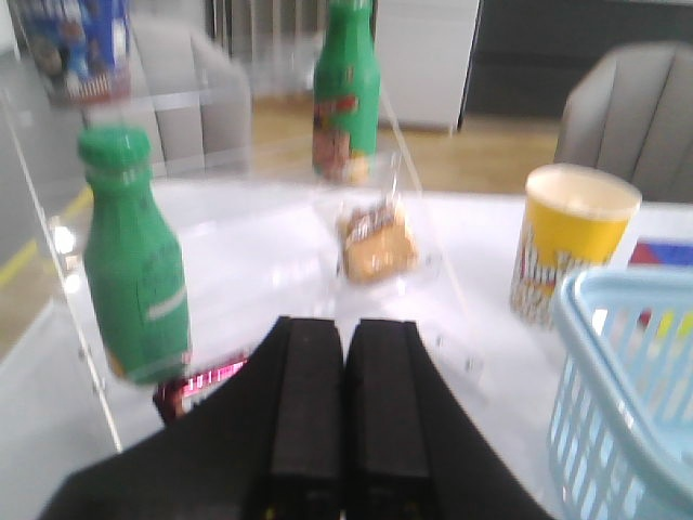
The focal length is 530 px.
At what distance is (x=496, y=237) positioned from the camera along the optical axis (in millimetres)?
843

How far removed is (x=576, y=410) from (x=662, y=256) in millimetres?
325

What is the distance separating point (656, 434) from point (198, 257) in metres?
0.601

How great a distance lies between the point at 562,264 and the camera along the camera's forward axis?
0.599 m

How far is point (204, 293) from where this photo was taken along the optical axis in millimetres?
678

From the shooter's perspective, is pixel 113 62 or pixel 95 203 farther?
pixel 113 62

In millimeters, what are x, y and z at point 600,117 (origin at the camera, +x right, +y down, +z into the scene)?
(774, -362, 1637)

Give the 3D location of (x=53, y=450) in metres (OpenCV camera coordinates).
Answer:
(-0.266, 0.194, 0.485)

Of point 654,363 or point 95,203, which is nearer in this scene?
point 95,203

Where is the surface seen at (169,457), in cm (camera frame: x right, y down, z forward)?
(-2.3, 2.8, 6.9)

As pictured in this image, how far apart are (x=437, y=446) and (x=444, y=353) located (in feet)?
1.828

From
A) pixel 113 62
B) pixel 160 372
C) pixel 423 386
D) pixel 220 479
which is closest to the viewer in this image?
pixel 220 479

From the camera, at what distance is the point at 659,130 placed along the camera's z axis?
5.335ft

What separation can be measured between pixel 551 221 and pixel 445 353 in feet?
0.622

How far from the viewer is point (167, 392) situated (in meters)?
0.387

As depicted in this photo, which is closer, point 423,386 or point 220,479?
point 220,479

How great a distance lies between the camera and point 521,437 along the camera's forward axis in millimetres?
523

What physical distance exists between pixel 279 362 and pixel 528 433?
0.503 metres

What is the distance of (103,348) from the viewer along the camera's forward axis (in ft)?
1.378

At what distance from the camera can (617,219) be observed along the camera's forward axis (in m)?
0.557

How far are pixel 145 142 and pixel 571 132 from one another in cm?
157.2

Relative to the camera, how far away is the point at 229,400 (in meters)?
0.082

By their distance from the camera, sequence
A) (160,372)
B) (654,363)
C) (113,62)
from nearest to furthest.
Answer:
(160,372) < (113,62) < (654,363)
